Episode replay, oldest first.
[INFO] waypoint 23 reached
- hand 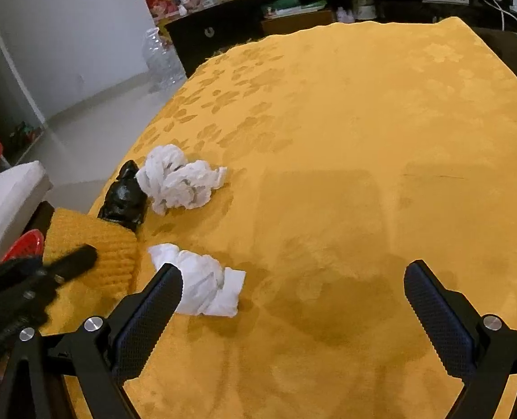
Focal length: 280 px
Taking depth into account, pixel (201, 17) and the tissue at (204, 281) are 144 cm apart.
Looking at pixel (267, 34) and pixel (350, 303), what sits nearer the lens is pixel (350, 303).
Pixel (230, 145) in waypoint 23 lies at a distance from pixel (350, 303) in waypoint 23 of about 20 cm.
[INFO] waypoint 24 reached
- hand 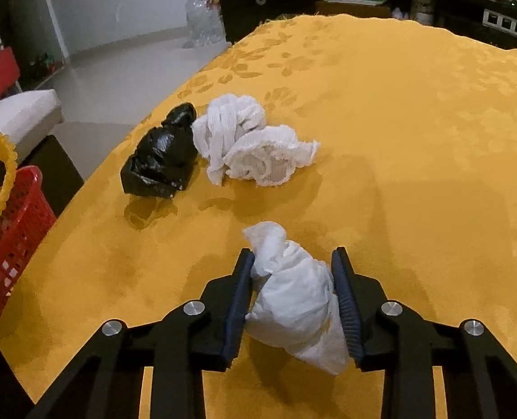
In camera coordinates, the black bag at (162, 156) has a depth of 18 cm.
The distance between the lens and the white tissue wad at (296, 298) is 10 cm.
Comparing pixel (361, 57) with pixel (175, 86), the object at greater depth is pixel (175, 86).
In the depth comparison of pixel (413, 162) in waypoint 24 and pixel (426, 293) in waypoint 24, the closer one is pixel (426, 293) in waypoint 24.
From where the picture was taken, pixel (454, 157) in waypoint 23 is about 19 cm away.
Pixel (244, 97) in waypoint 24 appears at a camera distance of 18 cm.
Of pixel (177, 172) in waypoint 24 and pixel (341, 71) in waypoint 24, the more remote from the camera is pixel (341, 71) in waypoint 24.
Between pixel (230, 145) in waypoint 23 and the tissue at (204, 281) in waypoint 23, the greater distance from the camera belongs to pixel (230, 145) in waypoint 23.
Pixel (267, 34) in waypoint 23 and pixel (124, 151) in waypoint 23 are 95 cm apart.
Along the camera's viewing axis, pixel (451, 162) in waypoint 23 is 18 cm out.
